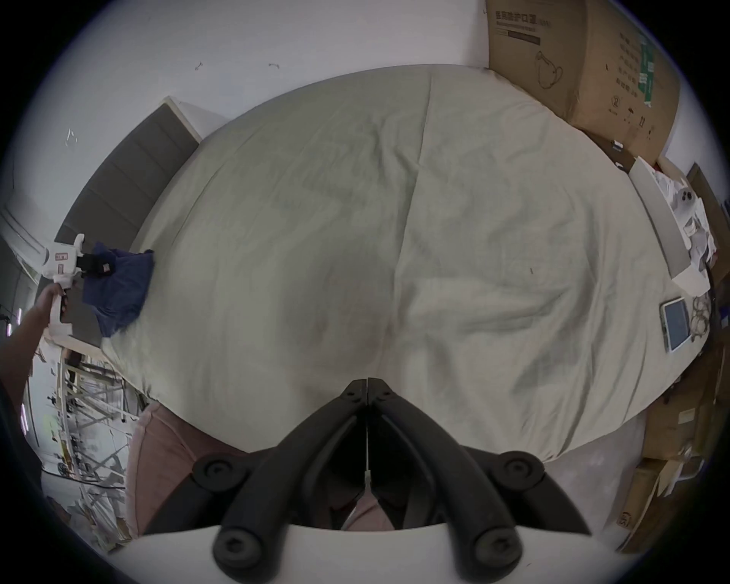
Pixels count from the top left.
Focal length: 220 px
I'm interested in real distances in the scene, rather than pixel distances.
Between the spot at pixel (209, 422) and the spot at pixel (291, 138), the distance is fifty-one centimetres.
The spot at pixel (545, 319) sits fifteen centimetres from the camera.
Relative to the camera, the spot at pixel (192, 225) sits at a depth of thirty-three centimetres.
The range from the camera to the spot at pixel (207, 317) is twenty-four centimetres.
The straight-line distance between the spot at pixel (192, 225) and the spot at pixel (207, 317) is twenty-three centimetres.
